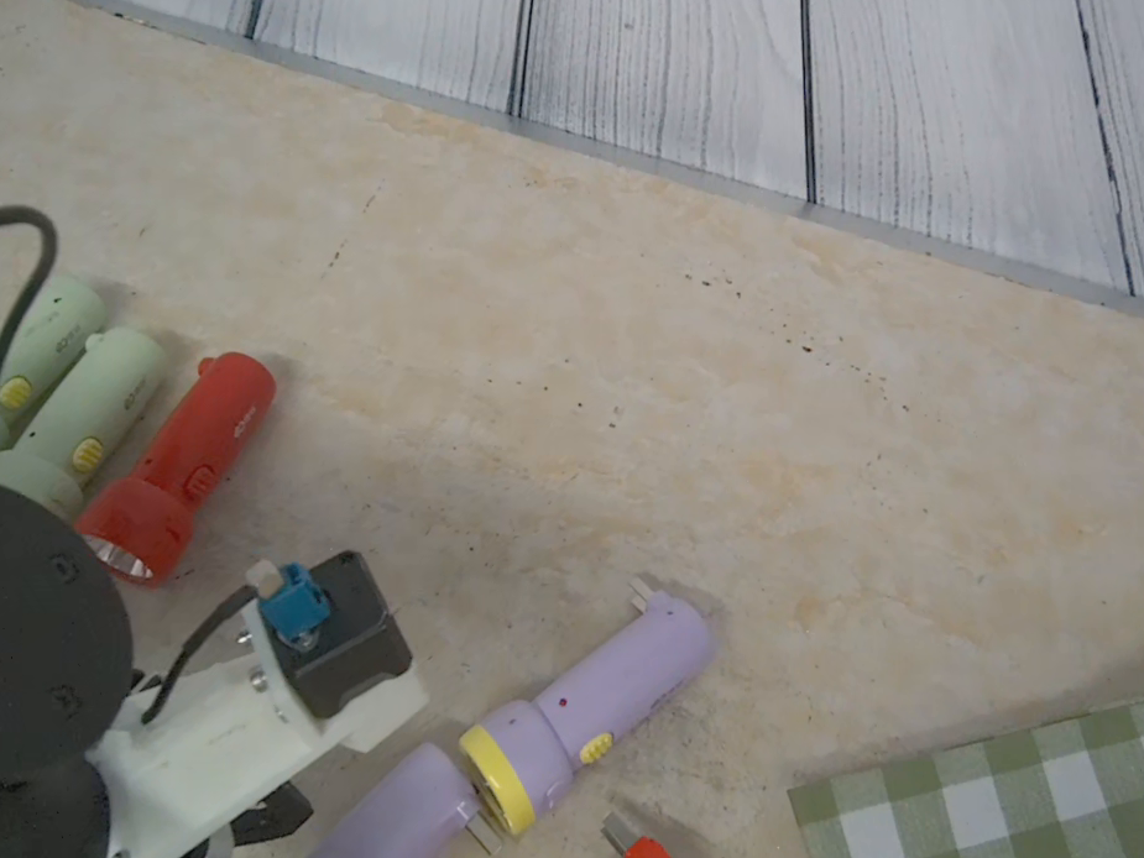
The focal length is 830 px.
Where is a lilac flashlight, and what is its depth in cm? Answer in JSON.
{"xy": [544, 737], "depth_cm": 34.2}
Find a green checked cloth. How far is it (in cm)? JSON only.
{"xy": [1039, 851], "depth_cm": 35.1}
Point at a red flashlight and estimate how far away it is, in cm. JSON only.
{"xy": [140, 516], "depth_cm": 38.6}
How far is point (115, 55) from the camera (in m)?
0.614
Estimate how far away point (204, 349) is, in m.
0.483
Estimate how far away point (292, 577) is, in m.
0.237
